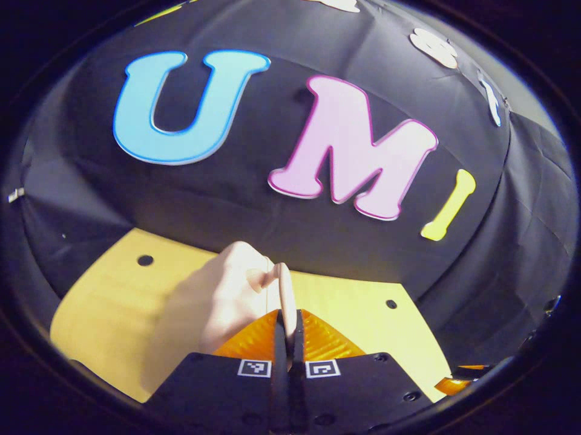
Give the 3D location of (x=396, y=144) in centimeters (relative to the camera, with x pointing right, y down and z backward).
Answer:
(24.9, -19.5, -37.6)

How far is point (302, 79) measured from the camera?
0.295 meters

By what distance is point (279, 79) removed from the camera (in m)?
0.295

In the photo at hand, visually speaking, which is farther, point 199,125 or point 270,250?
point 270,250

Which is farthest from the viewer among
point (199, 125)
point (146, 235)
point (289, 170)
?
point (146, 235)

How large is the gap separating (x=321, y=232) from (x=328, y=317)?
29.4 cm

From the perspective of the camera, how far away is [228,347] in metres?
0.078

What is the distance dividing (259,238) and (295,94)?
428 millimetres

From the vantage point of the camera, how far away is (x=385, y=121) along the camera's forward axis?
13.60 inches

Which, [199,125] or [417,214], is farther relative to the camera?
[417,214]

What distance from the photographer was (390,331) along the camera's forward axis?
0.468 metres

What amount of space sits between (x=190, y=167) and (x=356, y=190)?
15.56 inches

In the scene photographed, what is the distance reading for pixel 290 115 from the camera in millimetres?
347

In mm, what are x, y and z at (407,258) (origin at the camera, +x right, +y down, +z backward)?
(434, 172, -609)

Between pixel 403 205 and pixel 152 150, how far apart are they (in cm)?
65.7

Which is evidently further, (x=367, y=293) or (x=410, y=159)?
(x=367, y=293)

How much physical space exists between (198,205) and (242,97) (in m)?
0.317

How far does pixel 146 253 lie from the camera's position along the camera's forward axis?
0.487 m

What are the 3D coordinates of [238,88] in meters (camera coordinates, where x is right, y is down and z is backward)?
(-0.101, -0.289, -0.291)

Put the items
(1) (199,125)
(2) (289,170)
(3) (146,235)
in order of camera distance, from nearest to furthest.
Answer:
(1) (199,125) → (2) (289,170) → (3) (146,235)

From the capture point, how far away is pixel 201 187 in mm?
428

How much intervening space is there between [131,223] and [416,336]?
1.098m

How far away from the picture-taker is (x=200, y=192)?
43.7 centimetres
